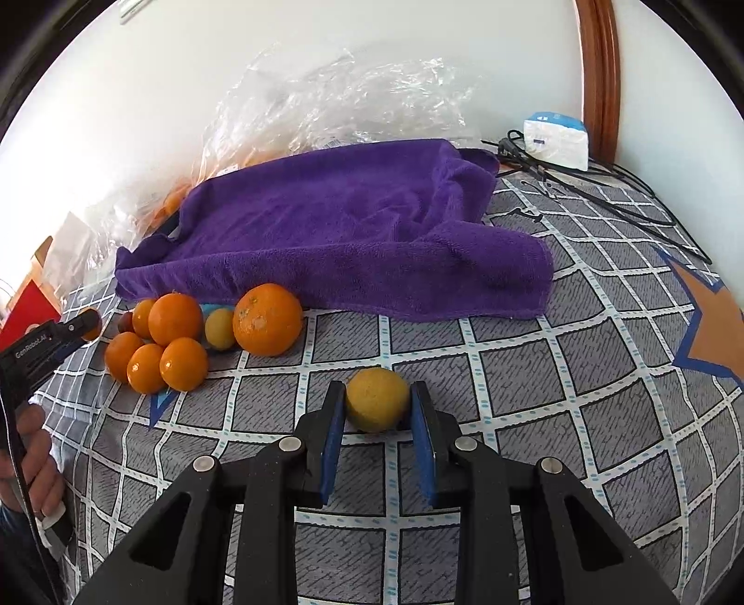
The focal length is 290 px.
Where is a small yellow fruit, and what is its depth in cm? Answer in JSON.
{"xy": [378, 398], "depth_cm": 10.3}
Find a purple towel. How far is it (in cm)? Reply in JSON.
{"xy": [378, 227], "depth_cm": 20.6}
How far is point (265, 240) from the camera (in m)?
0.231
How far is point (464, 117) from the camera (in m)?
0.312
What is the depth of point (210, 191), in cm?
32.0
